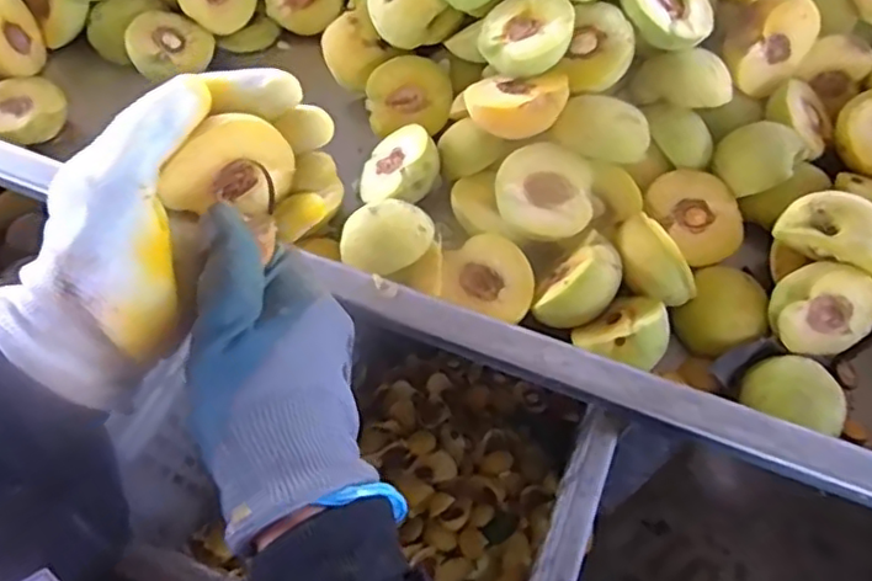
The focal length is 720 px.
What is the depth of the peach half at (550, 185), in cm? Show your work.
Edges: (494, 191), (591, 191)
Actual size ≈ 5.8 cm
Size in pixels = 591 - 494 = 97 px
Distance = focal length × actual size / size in pixels = 720 × 5.8 / 97 = 43.1 cm
